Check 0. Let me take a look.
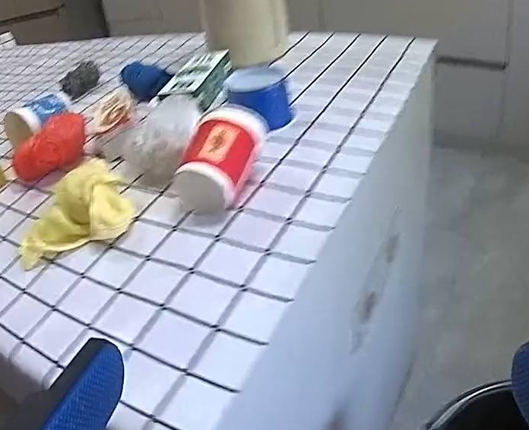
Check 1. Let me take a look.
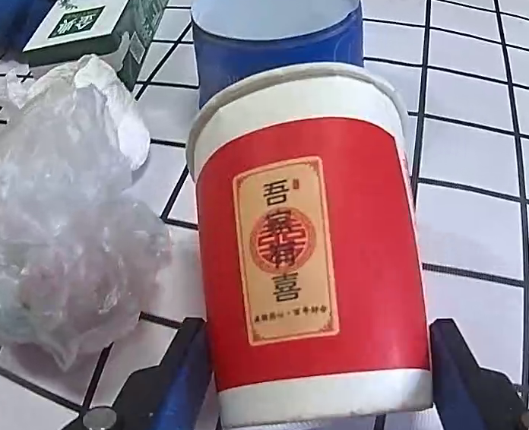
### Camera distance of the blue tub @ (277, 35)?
about 15.3 centimetres

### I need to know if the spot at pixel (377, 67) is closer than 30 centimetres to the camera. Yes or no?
yes

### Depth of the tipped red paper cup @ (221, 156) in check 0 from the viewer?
about 38.0 centimetres

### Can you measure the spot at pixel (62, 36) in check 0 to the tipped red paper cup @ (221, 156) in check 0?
about 240.4 centimetres

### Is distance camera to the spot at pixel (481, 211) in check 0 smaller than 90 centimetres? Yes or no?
no

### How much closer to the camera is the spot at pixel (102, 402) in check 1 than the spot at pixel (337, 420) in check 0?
38.0 centimetres

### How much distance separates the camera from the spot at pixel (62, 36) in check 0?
about 229.4 centimetres

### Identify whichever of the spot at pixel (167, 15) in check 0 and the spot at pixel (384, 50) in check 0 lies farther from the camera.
the spot at pixel (167, 15) in check 0

